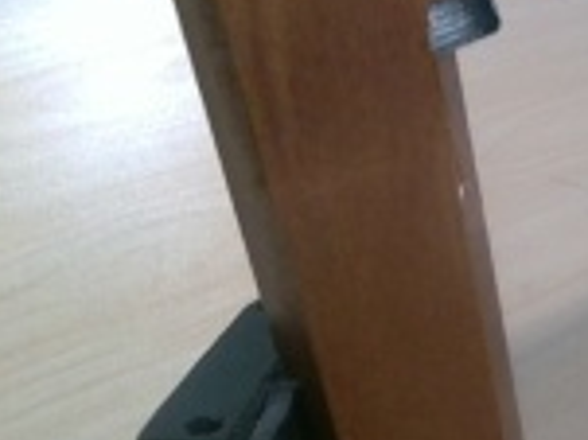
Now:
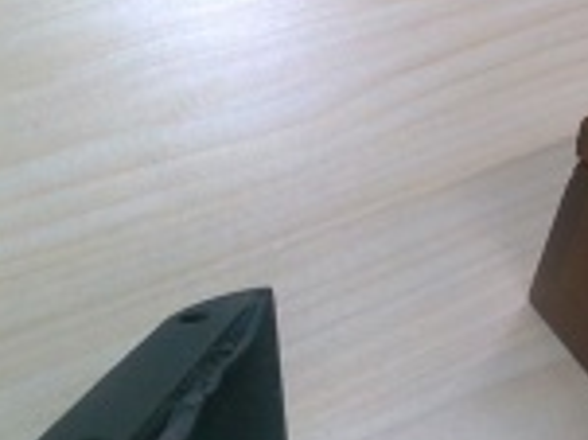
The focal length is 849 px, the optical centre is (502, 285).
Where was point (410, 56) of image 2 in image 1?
hidden
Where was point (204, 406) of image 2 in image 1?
on the gripper
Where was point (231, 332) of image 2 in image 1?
on the gripper
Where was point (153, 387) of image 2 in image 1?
on the gripper
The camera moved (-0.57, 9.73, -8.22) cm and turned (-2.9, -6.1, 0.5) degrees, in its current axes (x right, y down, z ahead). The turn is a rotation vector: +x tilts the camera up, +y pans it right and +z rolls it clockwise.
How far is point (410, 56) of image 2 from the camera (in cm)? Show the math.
In image 1: hidden, so can't triangulate
Depth by eye: about 27.4 cm
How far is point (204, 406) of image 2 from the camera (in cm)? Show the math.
In image 1: it moves with the camera, so can't triangulate
Depth by eye: about 7.2 cm
